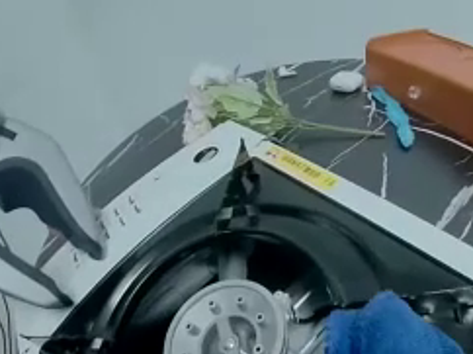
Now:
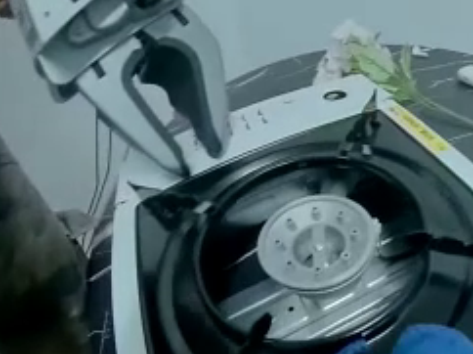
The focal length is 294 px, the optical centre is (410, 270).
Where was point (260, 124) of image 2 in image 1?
[134, 214]
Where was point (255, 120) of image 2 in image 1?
[127, 211]
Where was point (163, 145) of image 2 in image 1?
[35, 285]
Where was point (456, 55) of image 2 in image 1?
[324, 64]
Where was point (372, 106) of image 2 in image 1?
[244, 157]
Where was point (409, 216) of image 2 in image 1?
[313, 273]
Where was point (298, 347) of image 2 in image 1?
out of view
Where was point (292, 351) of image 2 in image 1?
out of view
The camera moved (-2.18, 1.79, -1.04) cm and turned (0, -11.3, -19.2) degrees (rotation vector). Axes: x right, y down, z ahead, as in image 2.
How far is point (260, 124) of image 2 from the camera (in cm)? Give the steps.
In image 1: (134, 214)
Lens distortion: too large to triangulate
Depth ≈ 22.1 cm
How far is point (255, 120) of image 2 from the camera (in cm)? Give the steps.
In image 1: (127, 211)
Lens distortion: too large to triangulate
Depth ≈ 22.4 cm
